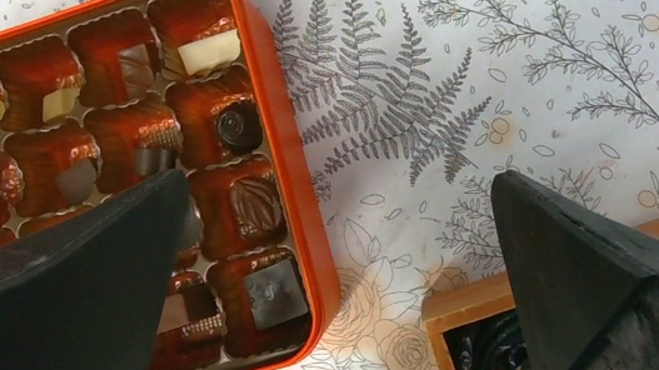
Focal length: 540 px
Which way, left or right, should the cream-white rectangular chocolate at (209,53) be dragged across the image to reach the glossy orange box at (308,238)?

right

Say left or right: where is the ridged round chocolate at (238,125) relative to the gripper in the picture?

left

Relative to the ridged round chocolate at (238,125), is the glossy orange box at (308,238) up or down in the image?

down

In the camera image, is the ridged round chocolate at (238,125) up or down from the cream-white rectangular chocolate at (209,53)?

down

